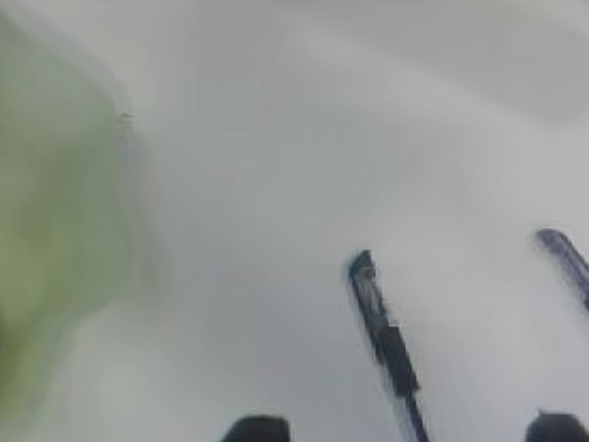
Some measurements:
Operator: does the camera sit more than 9 inches from the spot at pixel (35, 62)
True or false?
Robot: true
Operator: What's the as-the-crow-flies distance from the plate located at (58, 165) to the spot at pixel (169, 242)? Answer in inches.
Robot: 2.4
Operator: Is the plate located at (58, 165) more than 40 inches from where the picture was taken? True or false?
Robot: false
Operator: How far from the spot at pixel (342, 250) is the spot at pixel (376, 312)? Answer in inches.
Robot: 1.5
Operator: What's the distance from my viewpoint to the spot at pixel (376, 312)? Answer in inches.
Robot: 18.0
